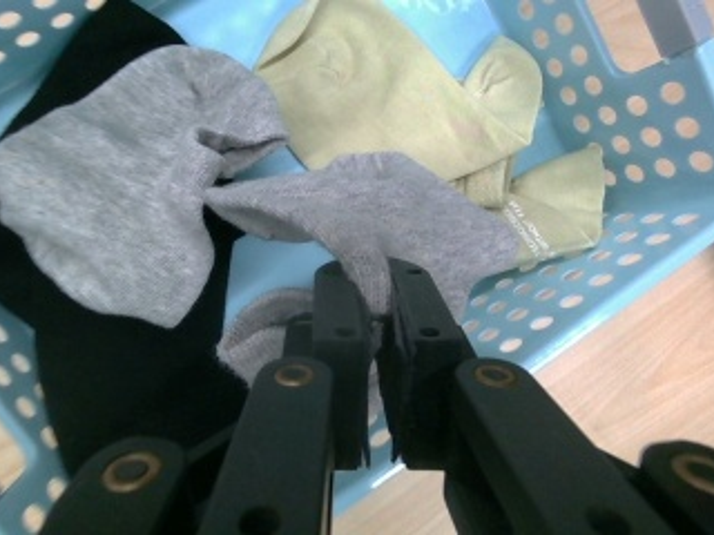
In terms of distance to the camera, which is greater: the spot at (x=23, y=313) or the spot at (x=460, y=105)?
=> spot at (x=460, y=105)
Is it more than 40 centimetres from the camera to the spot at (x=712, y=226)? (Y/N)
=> N
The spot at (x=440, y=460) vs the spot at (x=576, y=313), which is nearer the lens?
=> spot at (x=440, y=460)
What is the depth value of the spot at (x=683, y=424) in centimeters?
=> 30.1
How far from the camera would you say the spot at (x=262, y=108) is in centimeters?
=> 18.4
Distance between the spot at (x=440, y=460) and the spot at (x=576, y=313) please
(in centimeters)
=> 12.1
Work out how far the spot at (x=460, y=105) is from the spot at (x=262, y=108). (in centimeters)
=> 9.7
